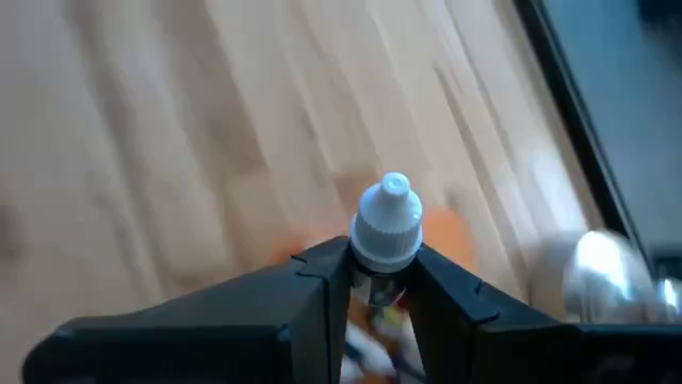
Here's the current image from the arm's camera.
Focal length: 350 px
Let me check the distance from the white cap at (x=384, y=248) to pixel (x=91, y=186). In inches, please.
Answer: Roughly 8.0 inches.
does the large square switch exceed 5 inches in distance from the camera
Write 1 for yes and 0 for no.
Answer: Not in frame.
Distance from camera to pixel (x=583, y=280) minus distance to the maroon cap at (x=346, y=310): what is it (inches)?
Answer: Not in view.
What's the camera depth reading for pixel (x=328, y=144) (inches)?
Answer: Roughly 10.7 inches.
